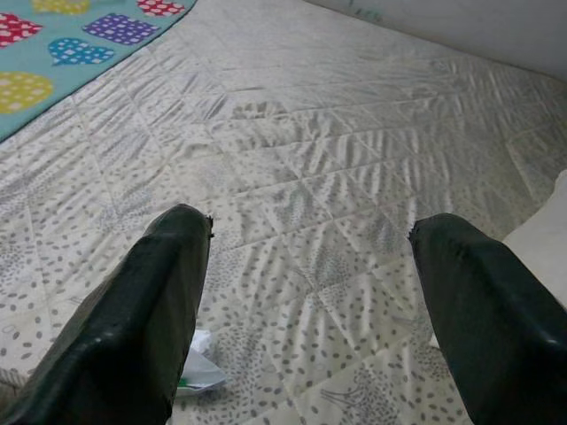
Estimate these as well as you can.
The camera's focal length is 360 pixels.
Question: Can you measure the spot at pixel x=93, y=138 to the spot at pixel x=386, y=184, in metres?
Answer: 0.513 m

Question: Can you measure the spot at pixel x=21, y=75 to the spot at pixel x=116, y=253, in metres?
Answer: 0.458 m

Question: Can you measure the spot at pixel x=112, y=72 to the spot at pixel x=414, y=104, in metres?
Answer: 0.700 m

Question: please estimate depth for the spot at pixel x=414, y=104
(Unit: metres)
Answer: 0.901 m

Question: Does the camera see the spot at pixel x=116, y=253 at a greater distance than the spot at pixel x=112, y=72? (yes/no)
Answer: No

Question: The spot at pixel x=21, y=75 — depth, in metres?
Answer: 0.666 m

